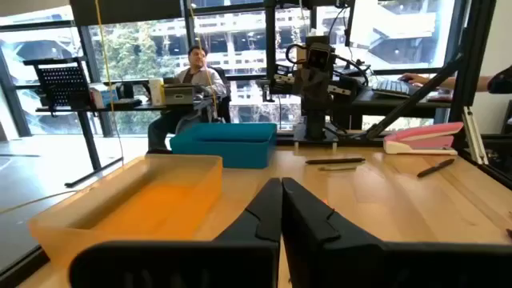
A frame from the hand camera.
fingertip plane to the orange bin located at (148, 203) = 323 mm
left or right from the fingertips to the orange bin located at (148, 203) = left
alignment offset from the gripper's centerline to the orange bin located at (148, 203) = left by 218 mm, down by 211 mm
